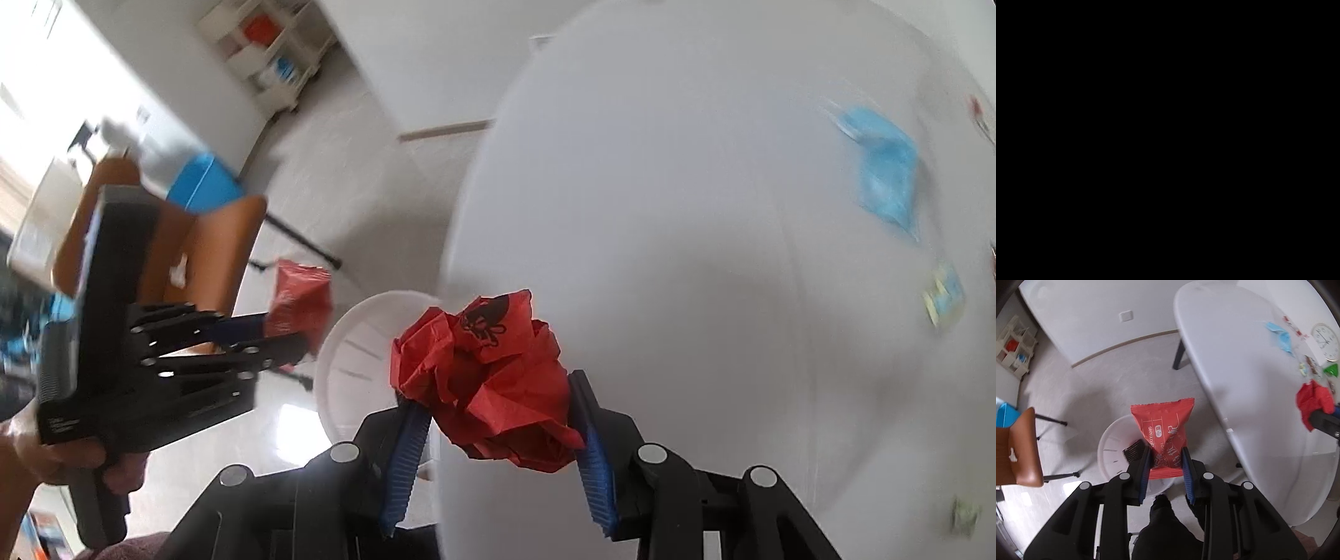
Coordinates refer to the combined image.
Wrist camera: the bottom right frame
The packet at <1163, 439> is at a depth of 112mm.
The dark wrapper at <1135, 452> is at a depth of 512mm.
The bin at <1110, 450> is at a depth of 416mm.
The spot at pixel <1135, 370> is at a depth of 1028mm.
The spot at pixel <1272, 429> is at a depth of 182mm.
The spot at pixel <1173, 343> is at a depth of 1127mm.
